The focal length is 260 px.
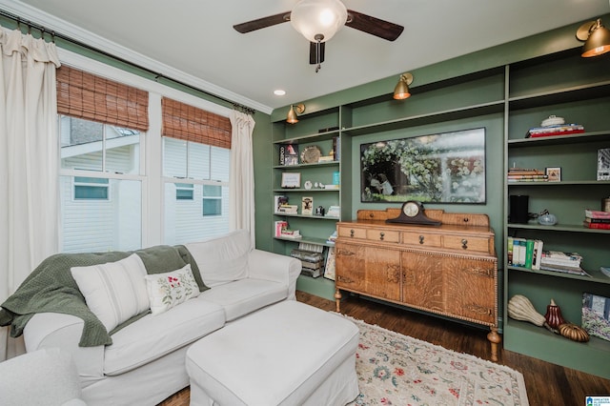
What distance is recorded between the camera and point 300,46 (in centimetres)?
220

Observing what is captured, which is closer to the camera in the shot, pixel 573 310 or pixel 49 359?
pixel 49 359

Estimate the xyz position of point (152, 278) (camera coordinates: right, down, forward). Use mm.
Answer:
(-1113, 555, 1871)

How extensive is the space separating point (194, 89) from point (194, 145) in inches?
24.5

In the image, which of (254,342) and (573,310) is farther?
(573,310)

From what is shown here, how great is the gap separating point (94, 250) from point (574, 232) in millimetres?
3993

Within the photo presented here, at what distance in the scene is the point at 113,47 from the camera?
7.19 feet

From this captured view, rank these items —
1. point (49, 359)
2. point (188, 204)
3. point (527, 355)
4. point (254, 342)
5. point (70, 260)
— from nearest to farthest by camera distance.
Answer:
1. point (49, 359)
2. point (254, 342)
3. point (70, 260)
4. point (527, 355)
5. point (188, 204)

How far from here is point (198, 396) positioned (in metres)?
1.34

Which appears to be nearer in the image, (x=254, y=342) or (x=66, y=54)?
(x=254, y=342)

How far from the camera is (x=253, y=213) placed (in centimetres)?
340

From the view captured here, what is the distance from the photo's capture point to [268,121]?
380 cm

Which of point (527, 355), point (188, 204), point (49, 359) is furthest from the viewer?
point (188, 204)

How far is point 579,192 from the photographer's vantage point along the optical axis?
2098 mm

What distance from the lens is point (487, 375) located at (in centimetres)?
178

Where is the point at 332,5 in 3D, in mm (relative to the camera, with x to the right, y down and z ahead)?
(139, -1015, 1312)

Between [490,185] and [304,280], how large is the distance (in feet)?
7.68

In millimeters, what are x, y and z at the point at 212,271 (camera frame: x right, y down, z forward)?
(-880, 646, 2422)

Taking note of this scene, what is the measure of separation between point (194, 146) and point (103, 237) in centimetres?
131

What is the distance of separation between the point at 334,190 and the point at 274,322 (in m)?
1.94

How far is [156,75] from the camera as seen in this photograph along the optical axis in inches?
100

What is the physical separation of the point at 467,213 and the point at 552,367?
51.4 inches

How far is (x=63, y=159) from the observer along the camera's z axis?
2.07 meters
